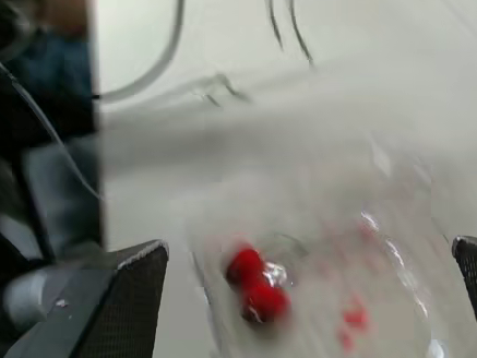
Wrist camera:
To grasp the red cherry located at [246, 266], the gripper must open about 28 millimeters.
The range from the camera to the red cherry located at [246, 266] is 302 millimeters.
